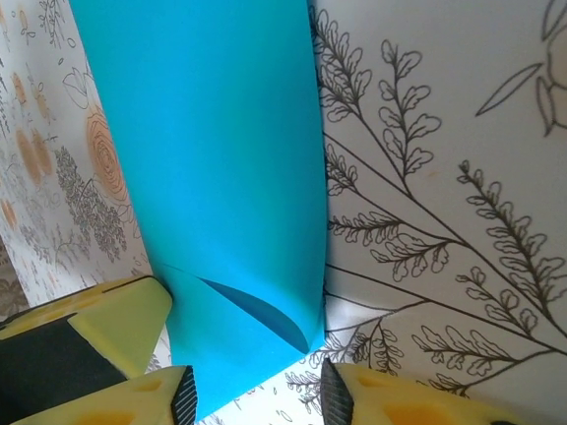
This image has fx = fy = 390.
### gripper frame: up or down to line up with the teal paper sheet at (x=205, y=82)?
The gripper should go up.

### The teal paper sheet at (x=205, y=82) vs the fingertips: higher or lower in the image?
The teal paper sheet at (x=205, y=82) is higher in the image.

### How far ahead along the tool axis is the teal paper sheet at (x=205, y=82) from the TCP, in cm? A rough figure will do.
The teal paper sheet at (x=205, y=82): 3 cm.

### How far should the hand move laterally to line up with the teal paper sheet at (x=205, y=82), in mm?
13 mm to the left or so.

